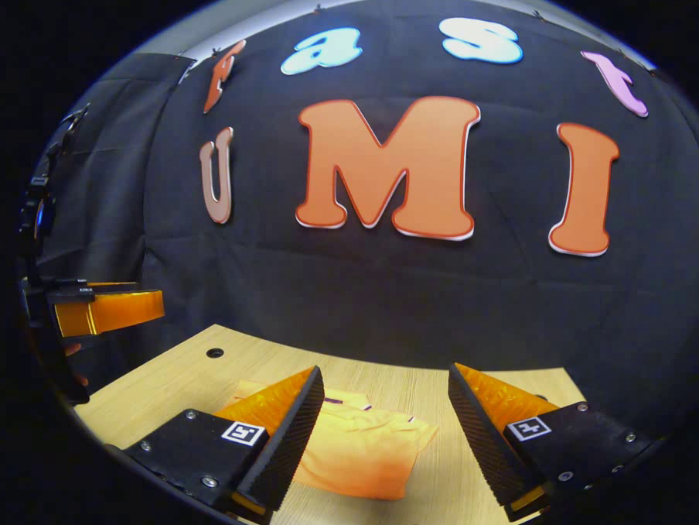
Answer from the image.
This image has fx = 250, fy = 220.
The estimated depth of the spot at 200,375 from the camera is 0.458m.
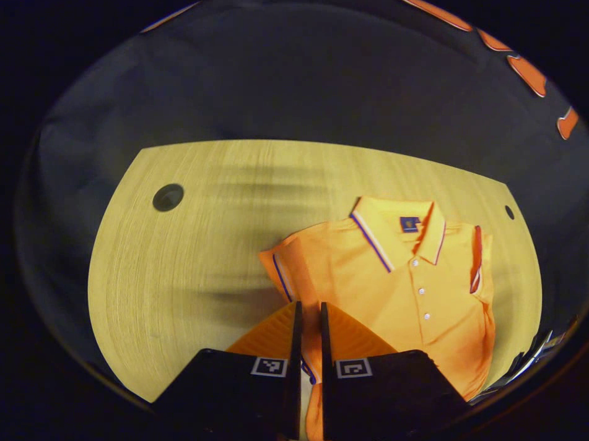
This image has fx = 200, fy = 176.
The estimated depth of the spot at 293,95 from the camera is 0.257m.
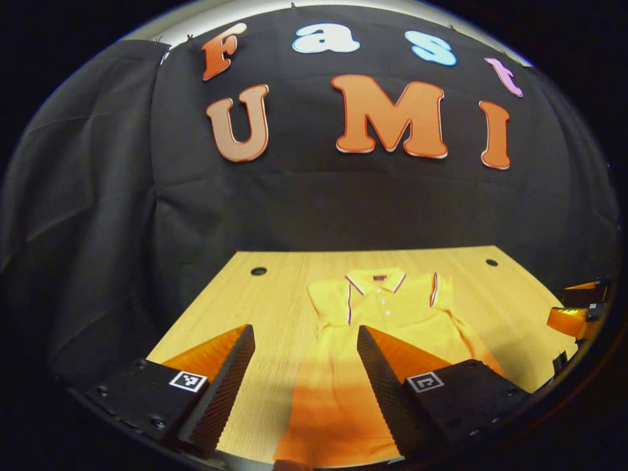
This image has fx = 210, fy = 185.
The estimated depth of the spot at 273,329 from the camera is 0.316m.
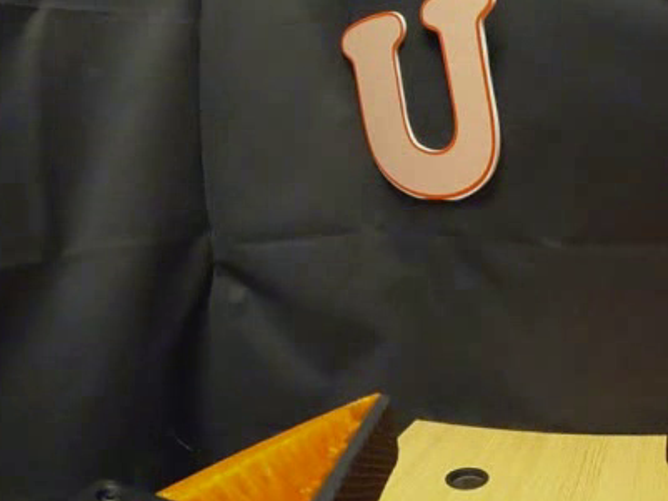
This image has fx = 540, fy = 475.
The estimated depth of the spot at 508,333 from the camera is 0.707m.
